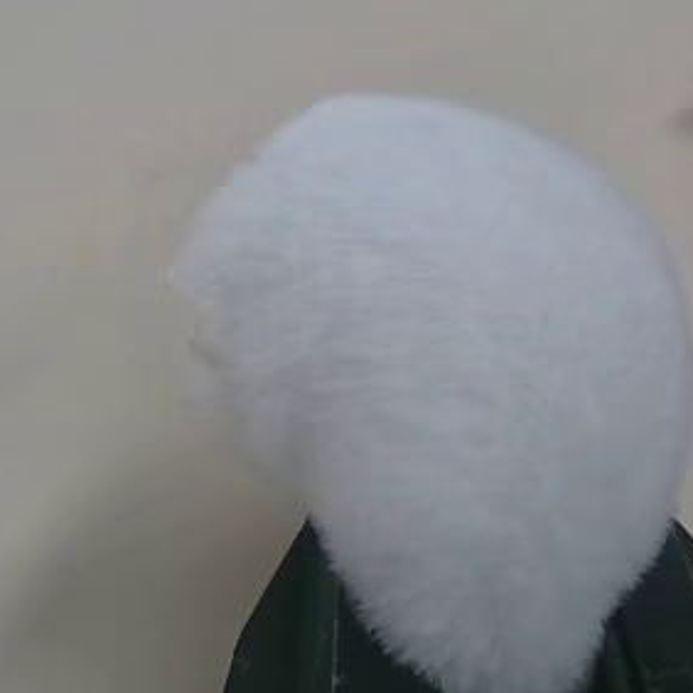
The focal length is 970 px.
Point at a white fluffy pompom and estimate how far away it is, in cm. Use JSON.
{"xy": [443, 340], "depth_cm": 6.6}
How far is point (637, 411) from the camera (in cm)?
6.9
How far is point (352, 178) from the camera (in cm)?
7.4
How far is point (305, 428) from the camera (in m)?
0.070
